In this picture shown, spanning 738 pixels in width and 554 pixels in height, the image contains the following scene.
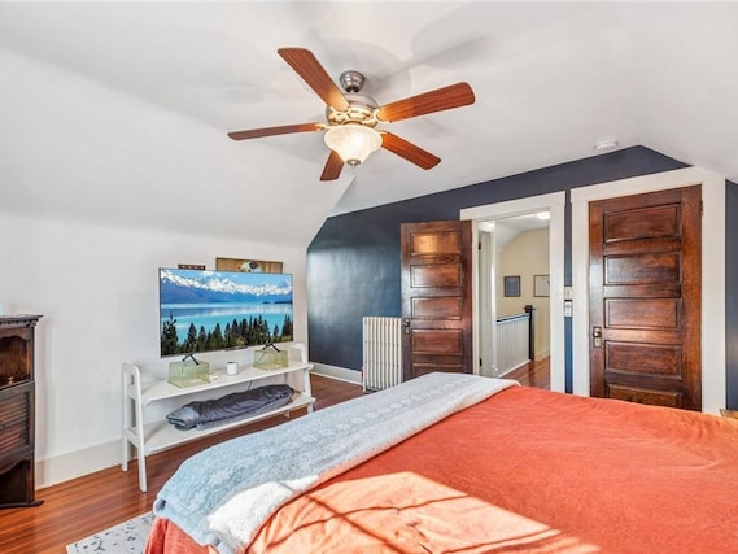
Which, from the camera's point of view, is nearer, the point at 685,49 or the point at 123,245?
the point at 685,49

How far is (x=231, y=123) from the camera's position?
250 cm

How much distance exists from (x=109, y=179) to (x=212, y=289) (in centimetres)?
103

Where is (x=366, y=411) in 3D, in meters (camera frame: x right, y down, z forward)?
(-0.01, 0.63, 1.71)

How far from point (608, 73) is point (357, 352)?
4.04m

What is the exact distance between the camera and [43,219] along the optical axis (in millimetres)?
2591

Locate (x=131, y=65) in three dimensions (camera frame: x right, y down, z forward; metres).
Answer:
(-1.18, -1.05, 1.87)

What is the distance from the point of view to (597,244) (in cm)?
296

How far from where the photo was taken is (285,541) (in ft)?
3.10

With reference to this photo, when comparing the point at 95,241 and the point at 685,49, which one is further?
the point at 95,241

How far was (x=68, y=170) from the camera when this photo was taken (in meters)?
2.41

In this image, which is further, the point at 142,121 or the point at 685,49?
the point at 142,121

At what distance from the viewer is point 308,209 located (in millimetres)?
3787

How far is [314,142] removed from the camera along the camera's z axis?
9.41 feet

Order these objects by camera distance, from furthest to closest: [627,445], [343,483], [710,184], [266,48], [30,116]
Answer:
[710,184]
[30,116]
[266,48]
[627,445]
[343,483]

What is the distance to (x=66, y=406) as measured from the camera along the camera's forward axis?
2.65 m

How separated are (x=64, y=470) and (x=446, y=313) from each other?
10.7 feet

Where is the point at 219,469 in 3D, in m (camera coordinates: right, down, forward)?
(-0.49, 0.64, 1.23)

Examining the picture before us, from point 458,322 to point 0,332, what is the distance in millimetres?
3361

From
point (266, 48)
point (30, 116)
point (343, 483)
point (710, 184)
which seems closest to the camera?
point (343, 483)

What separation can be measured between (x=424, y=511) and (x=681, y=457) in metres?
1.01

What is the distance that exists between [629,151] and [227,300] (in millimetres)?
3494

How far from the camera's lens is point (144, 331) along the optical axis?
3.06m
